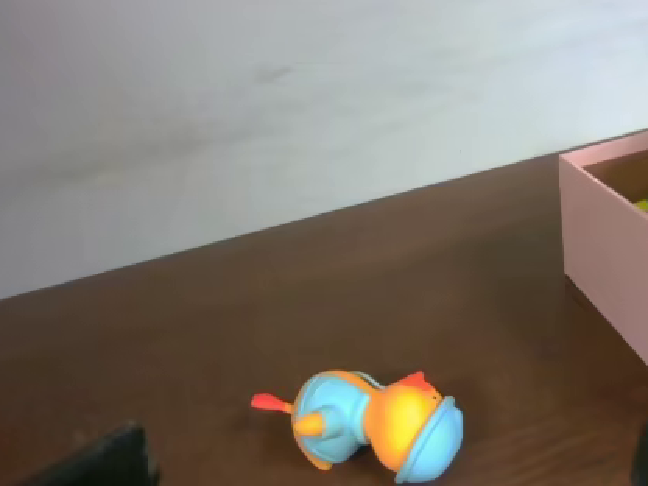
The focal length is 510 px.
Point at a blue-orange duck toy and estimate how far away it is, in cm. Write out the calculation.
Pixel: (351, 413)
Edge pixels: (293, 427), (461, 427)
Span in the image = 461 − 293 = 168 px
Physical span ≈ 9.3 cm
Depth = focal length × physical span / span in the image = 510 × 9.3 / 168 = 28.2 cm
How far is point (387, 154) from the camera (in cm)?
60.5
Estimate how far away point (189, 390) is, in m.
0.395
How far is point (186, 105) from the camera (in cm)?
54.5
